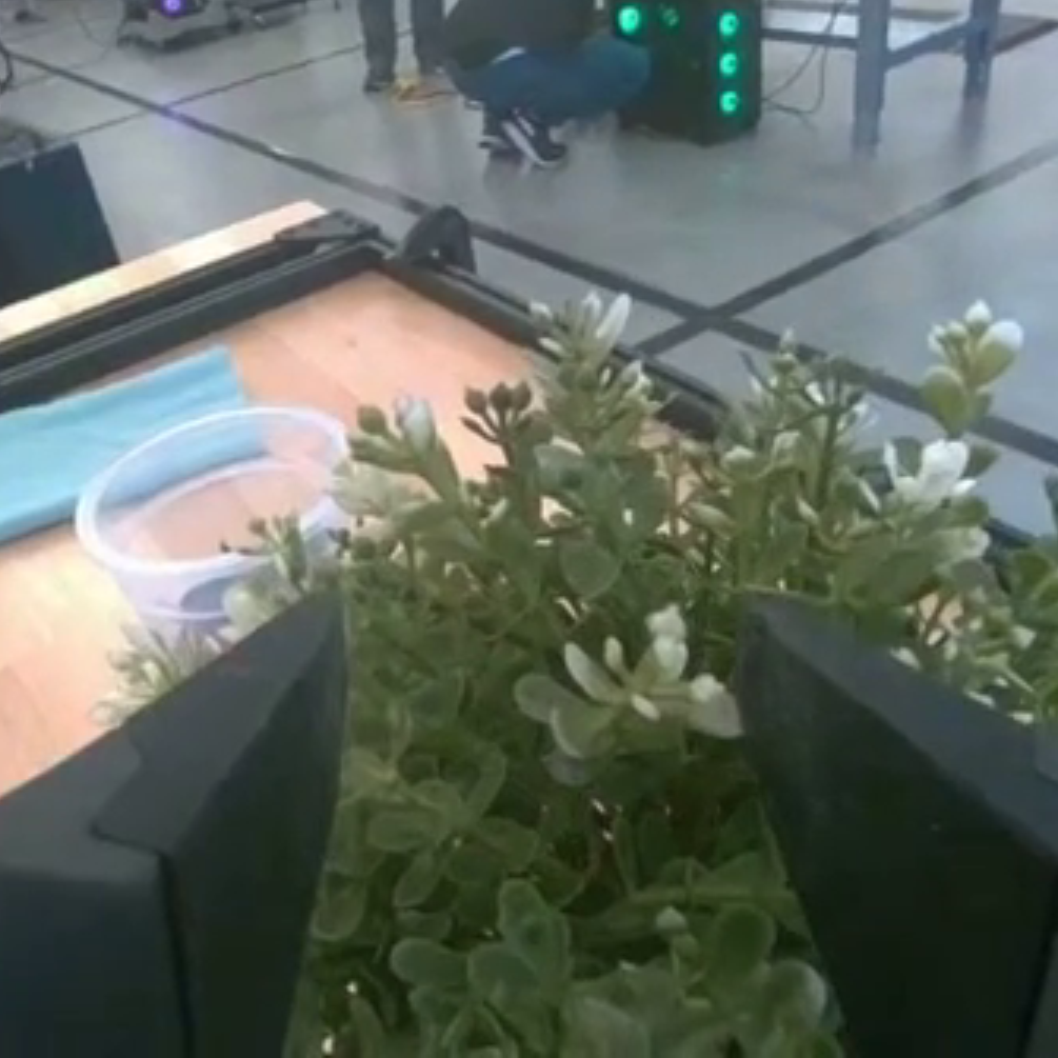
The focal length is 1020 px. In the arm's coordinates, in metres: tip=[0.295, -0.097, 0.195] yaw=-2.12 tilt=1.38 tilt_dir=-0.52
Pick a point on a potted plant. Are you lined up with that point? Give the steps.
Potted plant: at (503, 604)
Where the gripper would land if it went straight down: (584, 813)
Offset right in the image ≈ -0.006 m
Offset up in the image ≈ 0.017 m
Image right, in the arm's axes = (cos(yaw), sin(yaw)) = (cos(-2.12), sin(-2.12)) = (-0.522, -0.853)
Image up, in the arm's axes = (-sin(yaw), cos(yaw)) = (0.853, -0.522)
Move = offset right · image right + offset up · image up = -0.006 · (-0.522, -0.853) + 0.017 · (0.853, -0.522) = (0.018, -0.004) m
New position = tip + move = (0.295, -0.097) + (0.018, -0.004) = (0.313, -0.101) m
Length of the move = √(0.018² + (-0.004)²) = 0.018 m
Lined up (within 0.02 m)? 0.018 < 0.02, so yes
